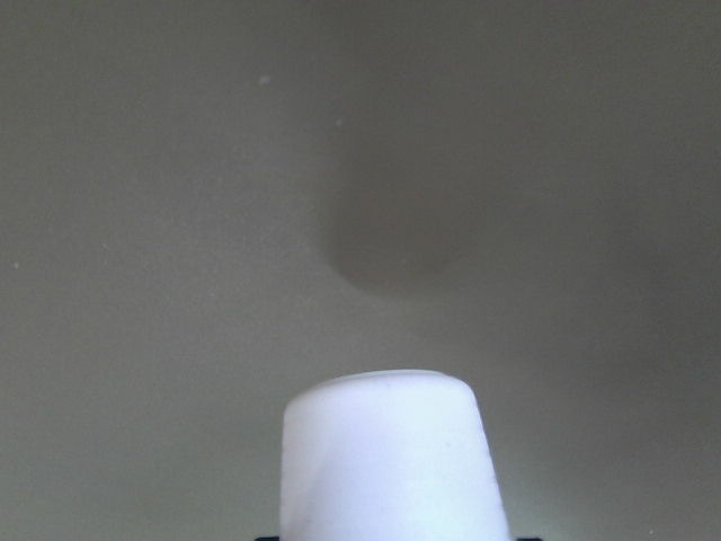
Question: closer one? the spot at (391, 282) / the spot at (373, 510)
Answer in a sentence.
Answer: The closer one is the spot at (373, 510).

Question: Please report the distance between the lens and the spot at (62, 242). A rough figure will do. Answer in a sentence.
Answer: The camera is 7 inches from the spot at (62, 242).

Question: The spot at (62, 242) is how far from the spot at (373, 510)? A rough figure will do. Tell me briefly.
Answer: roughly 5 inches

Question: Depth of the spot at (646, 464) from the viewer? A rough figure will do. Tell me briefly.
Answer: 12 inches, roughly.

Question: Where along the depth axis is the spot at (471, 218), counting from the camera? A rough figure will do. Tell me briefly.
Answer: Maybe 7 inches.

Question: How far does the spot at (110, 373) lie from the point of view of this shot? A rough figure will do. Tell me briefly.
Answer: Looks like 9 inches.

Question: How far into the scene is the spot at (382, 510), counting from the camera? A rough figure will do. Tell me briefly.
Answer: 4 inches from the camera.

